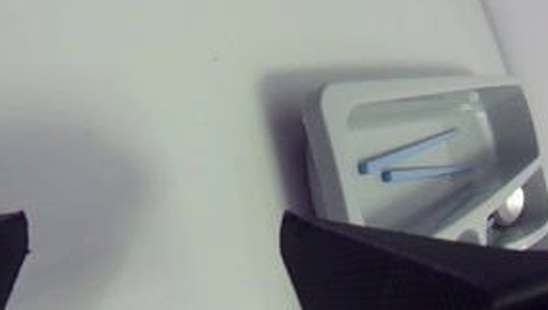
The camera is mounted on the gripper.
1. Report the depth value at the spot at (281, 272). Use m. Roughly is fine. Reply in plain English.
The spot at (281, 272) appears at a camera distance of 0.19 m.
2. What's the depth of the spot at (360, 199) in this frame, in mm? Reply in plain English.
Looking through the camera, the spot at (360, 199) is about 245 mm away.
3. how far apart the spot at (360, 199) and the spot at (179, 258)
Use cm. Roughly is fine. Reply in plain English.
The Euclidean distance from the spot at (360, 199) to the spot at (179, 258) measures 12 cm.
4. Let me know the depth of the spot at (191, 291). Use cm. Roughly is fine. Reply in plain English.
The spot at (191, 291) is at a depth of 16 cm.
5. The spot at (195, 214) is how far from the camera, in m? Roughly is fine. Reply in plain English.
The z-distance from the camera to the spot at (195, 214) is 0.17 m.
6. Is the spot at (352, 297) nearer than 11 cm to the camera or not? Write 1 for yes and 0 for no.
1
